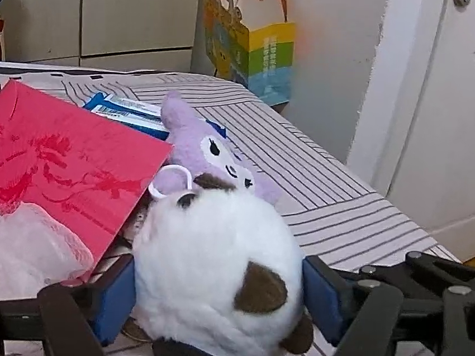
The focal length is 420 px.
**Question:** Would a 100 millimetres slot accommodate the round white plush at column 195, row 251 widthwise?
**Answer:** Yes

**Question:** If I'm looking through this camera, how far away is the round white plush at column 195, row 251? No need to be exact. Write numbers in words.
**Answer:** One hundred thirty-seven millimetres

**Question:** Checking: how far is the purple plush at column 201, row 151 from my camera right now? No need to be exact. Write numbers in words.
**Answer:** Two hundred forty-nine millimetres

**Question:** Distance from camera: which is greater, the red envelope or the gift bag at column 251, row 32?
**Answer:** The gift bag

